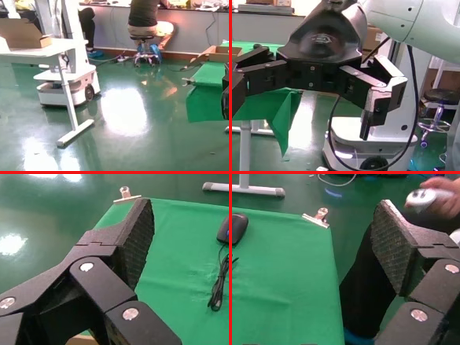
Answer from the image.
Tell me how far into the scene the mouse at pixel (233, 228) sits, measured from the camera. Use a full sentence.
Judging by eye, the mouse at pixel (233, 228) is 83.5 cm from the camera.

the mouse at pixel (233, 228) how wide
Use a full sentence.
The real-world width of the mouse at pixel (233, 228) is close to 6.3 cm.

